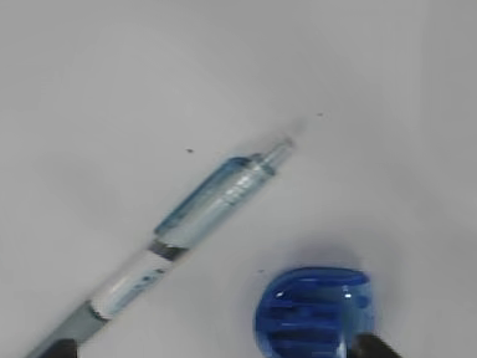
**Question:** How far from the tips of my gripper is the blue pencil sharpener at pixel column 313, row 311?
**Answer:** 0.098 m

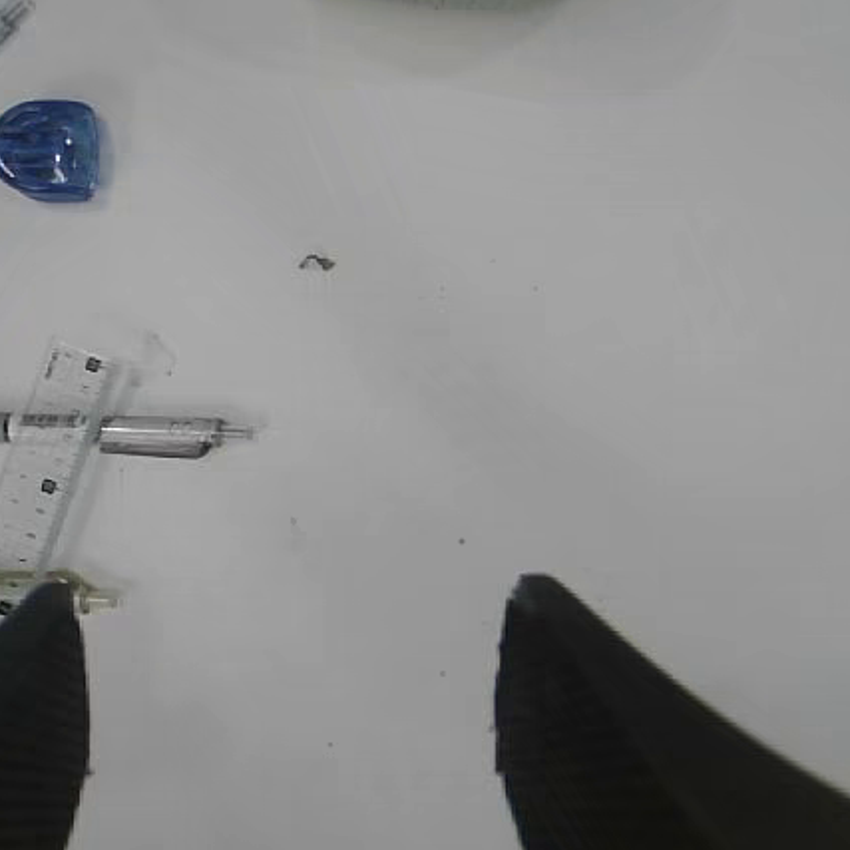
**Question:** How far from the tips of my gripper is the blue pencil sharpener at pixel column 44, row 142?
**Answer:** 0.299 m

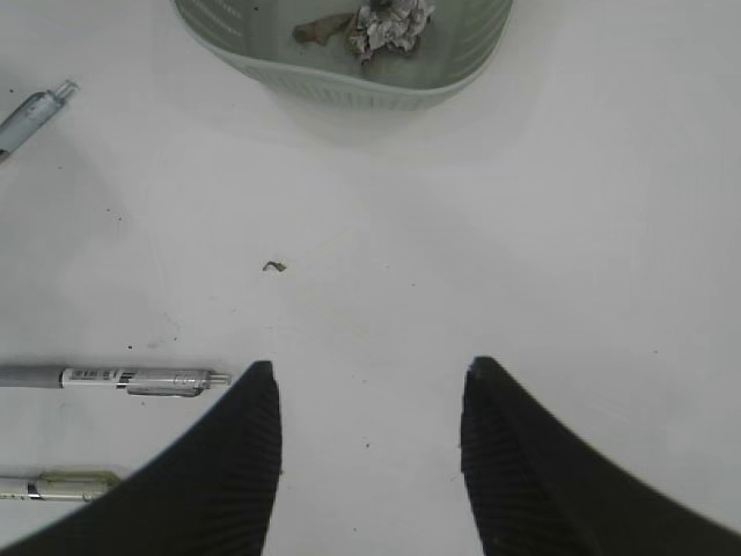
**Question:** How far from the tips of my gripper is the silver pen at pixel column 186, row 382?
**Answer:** 0.241 m

